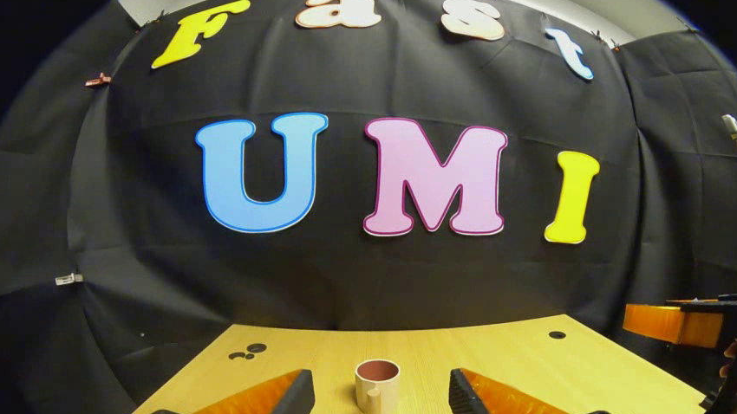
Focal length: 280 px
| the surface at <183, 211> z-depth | 0.60 m |
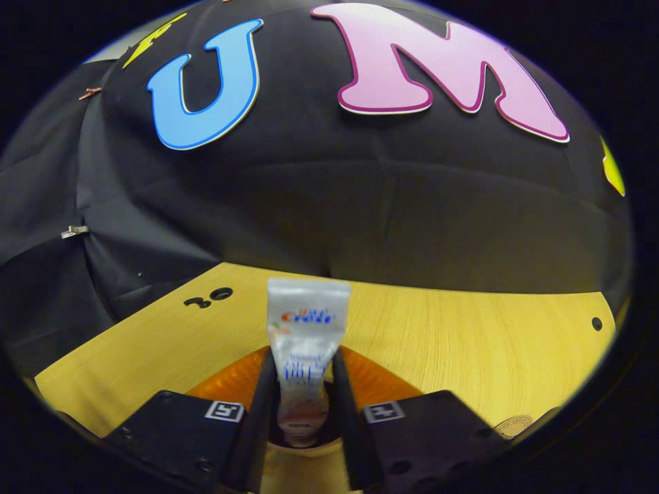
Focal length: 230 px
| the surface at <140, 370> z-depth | 0.18 m |
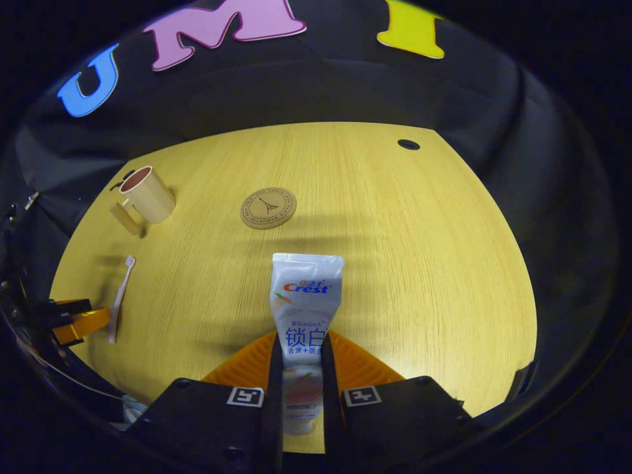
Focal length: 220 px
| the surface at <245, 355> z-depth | 0.10 m |
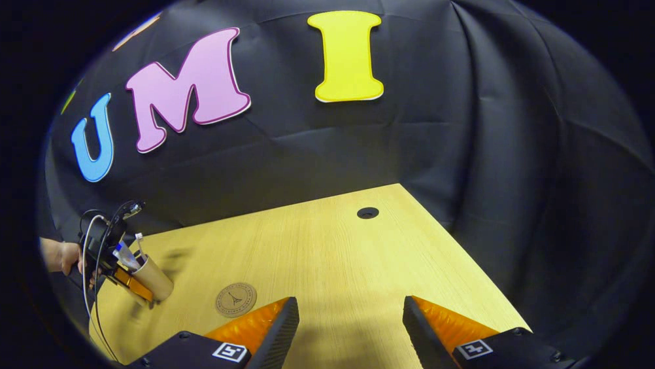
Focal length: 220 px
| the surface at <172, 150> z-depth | 0.46 m |
